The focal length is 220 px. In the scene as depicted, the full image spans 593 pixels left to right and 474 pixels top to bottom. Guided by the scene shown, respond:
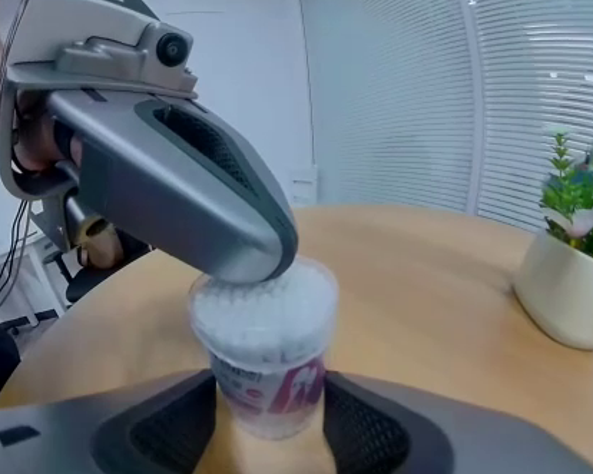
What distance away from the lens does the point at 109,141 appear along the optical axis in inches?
2.23

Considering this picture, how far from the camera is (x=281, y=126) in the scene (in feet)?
5.500

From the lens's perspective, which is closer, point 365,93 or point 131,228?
point 131,228

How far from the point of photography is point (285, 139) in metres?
1.721

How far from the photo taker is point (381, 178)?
3.604 feet

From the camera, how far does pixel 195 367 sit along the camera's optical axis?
0.123m

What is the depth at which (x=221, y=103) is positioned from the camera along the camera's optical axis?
1449mm

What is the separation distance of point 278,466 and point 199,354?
9.6 centimetres

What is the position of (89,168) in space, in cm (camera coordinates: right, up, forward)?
(-7.6, 2.9, 5.9)

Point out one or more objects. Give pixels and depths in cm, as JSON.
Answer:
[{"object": "cotton swab container", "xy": [267, 352], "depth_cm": 5.1}]

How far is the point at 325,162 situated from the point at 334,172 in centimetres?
11.6

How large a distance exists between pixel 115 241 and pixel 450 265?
144.7 centimetres

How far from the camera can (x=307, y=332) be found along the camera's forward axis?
6.1 cm

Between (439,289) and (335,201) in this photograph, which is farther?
(335,201)

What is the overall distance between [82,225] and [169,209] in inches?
3.75

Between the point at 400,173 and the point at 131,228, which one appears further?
the point at 400,173

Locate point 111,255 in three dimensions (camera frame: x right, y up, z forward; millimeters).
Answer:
(-1051, -77, 967)

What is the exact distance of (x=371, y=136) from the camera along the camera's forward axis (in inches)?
43.03
